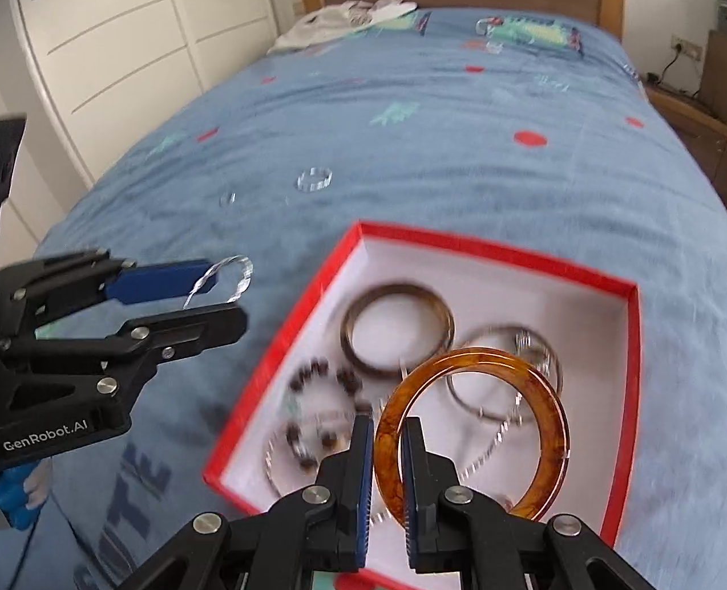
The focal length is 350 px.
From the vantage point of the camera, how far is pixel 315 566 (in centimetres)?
5.8

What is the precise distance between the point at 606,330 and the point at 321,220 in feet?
0.825

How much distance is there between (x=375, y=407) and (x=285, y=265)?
146 mm

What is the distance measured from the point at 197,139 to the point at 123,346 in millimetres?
623

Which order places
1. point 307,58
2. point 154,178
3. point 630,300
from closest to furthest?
1. point 630,300
2. point 154,178
3. point 307,58

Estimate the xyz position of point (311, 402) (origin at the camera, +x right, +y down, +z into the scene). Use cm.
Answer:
(-3.3, 6.6, 21.0)

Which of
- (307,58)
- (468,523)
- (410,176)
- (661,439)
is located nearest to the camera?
(468,523)

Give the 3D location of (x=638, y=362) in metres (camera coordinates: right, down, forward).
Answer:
(0.148, 0.032, 0.144)

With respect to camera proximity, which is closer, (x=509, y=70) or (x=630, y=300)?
(x=630, y=300)

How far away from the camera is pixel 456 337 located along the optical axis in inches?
8.62

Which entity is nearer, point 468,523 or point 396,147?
point 468,523

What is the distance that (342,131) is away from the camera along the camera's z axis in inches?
17.92

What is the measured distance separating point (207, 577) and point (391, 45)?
1.222 metres

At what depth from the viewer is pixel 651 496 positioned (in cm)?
12.0

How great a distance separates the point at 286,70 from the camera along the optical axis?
0.886 metres

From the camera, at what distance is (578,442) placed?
0.157m

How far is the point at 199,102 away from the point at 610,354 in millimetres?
1172

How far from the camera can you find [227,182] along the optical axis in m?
0.416

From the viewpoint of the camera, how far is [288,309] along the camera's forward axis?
25.6 centimetres

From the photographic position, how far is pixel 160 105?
1195 mm

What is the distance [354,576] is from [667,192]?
479 millimetres

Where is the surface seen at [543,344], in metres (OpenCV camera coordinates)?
(0.112, 0.029, 0.198)

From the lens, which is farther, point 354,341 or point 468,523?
point 354,341
